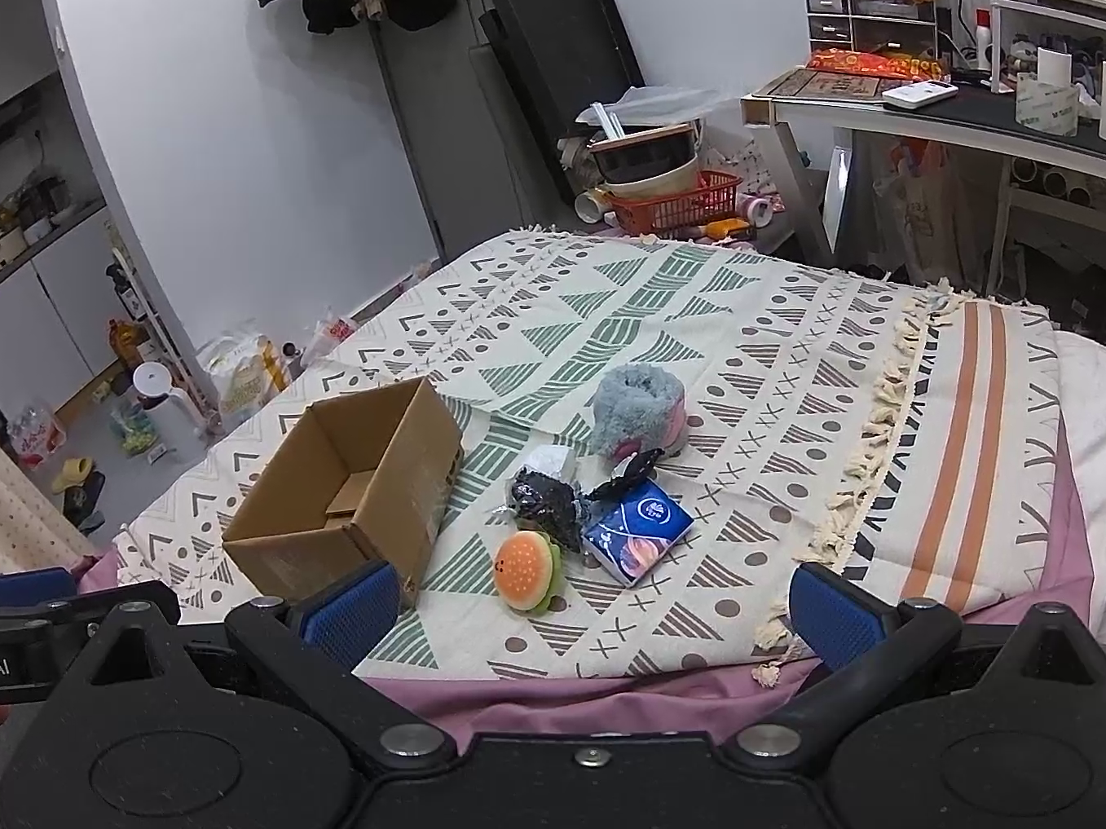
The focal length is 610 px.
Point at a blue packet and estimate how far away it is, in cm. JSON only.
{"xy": [631, 536], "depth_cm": 44.8}
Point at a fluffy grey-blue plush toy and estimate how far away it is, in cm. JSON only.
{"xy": [640, 400], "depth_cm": 50.4}
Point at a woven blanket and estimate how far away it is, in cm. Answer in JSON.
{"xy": [875, 429], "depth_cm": 50.9}
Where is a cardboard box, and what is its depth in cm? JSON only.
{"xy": [391, 500], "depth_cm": 45.4}
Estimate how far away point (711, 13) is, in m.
1.01
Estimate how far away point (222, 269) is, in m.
1.43
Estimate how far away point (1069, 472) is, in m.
0.41
